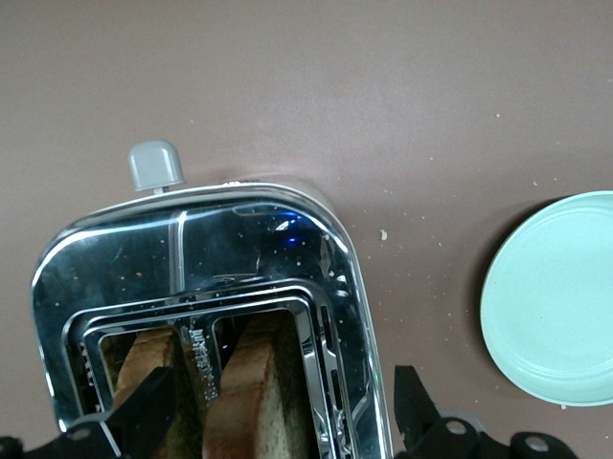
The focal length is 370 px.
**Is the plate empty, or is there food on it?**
The part of the plate in view is empty.

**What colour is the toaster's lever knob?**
Light grey

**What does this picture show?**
A shiny metal toaster holding two slices of bread sits on a brownish surface scattered with crumbs, with a mint green plate to its right and black gripper fingers at the bottom edge.

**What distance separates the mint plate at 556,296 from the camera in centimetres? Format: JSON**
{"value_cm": 34.2}

